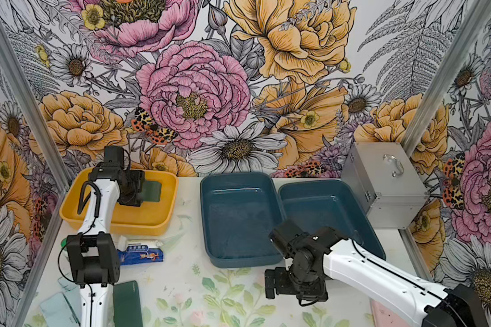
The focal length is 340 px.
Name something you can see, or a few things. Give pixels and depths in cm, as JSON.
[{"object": "silver metal case", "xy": [380, 175], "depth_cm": 104.7}, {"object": "small teal plastic tray", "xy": [225, 196], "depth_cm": 117.6}]
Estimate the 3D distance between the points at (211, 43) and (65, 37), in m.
0.383
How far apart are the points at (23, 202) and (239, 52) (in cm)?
76.4
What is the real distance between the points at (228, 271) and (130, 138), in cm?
54.7
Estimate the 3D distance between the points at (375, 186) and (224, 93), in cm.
52.9
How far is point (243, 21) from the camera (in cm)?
86.6
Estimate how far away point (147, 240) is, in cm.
103.6
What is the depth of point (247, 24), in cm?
86.9
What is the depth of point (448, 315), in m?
0.444
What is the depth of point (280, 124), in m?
1.098
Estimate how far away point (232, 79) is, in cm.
97.9
